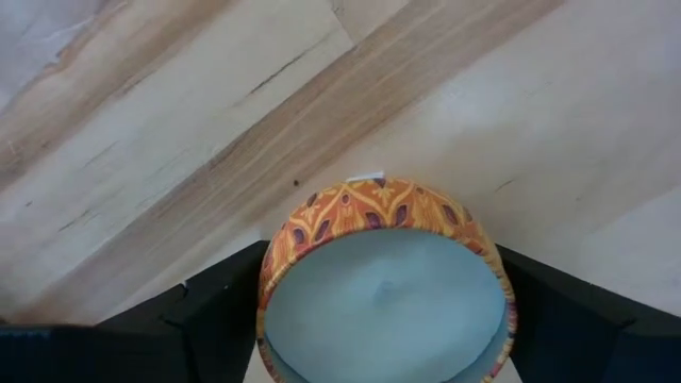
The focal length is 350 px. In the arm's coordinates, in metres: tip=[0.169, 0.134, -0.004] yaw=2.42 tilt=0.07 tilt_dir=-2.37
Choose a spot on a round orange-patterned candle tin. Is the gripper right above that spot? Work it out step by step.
Round orange-patterned candle tin: at (386, 309)
Where the gripper would land: (375, 255)
Offset right in the image ≈ 0.001 m
Offset up in the image ≈ -0.003 m
Image right, in the arm's axes = (cos(yaw), sin(yaw)) = (cos(2.42), sin(2.42)) = (-0.751, 0.661)
Image up, in the arm's axes = (-sin(yaw), cos(yaw)) = (-0.661, -0.751)
Move = offset right × image right + offset up × image up = 0.001 × (-0.751, 0.661) + (-0.003) × (-0.661, -0.751) = (0.001, 0.003) m
Target = tip + move = (0.169, 0.134) + (0.001, 0.003) = (0.170, 0.137) m
Distance to move = √(0.001² + 0.003²) = 0.003 m
Lined up (within 0.02 m)? 0.003 < 0.02, so yes
